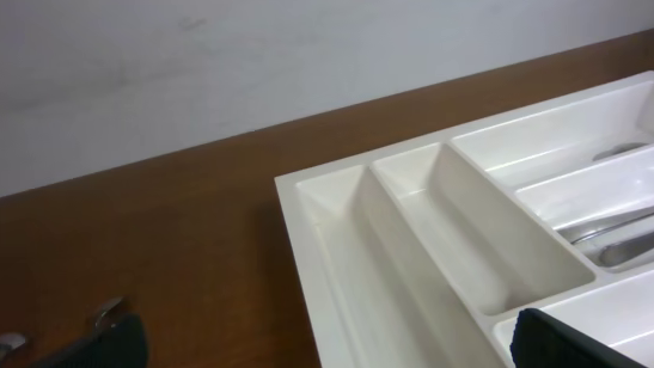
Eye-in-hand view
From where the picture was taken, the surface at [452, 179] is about 0.374 metres away.
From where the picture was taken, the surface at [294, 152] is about 0.527 metres away.
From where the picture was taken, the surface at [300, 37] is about 0.566 metres away.
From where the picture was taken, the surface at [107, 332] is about 0.080 metres away.
